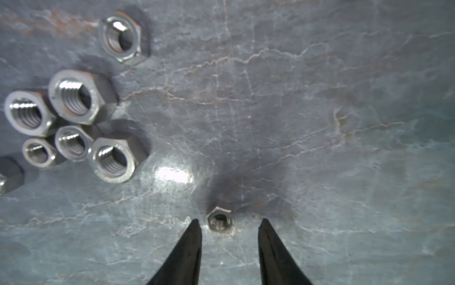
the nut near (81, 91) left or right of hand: Left
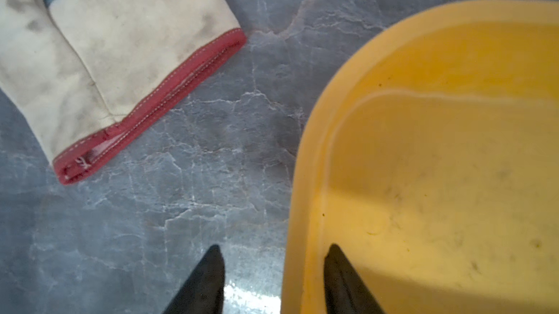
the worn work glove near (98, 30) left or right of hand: Left
